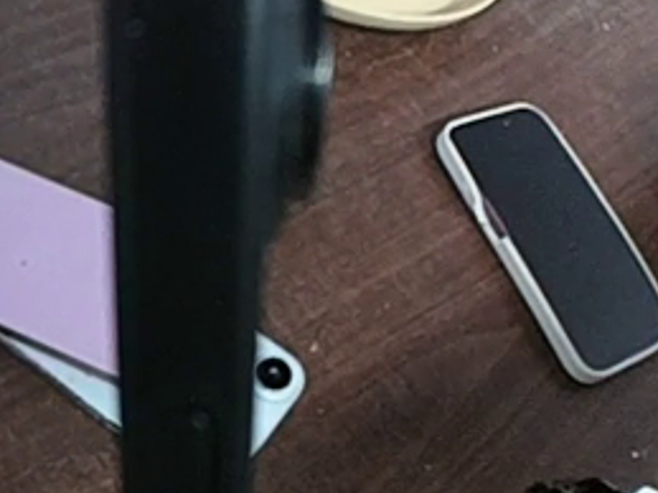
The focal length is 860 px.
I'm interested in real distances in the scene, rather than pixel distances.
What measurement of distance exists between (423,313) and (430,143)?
0.330 feet

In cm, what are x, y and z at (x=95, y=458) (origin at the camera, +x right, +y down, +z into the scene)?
(-8.8, 8.2, 31.3)

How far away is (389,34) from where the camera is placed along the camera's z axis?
48.1 cm

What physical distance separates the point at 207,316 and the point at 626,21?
1.929 feet

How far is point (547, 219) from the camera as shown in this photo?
429 mm

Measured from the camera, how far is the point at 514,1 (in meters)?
0.535

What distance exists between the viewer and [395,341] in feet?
1.245

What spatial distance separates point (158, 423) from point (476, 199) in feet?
1.276

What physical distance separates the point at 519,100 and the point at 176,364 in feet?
1.532

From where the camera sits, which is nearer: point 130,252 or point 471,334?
point 130,252

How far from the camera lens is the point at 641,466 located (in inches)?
15.22

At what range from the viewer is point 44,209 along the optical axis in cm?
34.3

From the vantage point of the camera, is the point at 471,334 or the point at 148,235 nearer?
the point at 148,235

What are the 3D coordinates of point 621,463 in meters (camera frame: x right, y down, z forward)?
(0.141, 0.100, 0.385)

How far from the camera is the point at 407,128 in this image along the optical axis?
0.446m

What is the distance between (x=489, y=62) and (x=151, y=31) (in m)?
0.480

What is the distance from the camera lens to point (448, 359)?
38.4 centimetres

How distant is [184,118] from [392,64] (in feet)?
1.455

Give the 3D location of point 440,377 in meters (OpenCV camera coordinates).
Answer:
(0.050, 0.058, 0.378)

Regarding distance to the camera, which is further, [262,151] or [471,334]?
[471,334]

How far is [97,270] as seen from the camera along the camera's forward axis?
13.24 inches
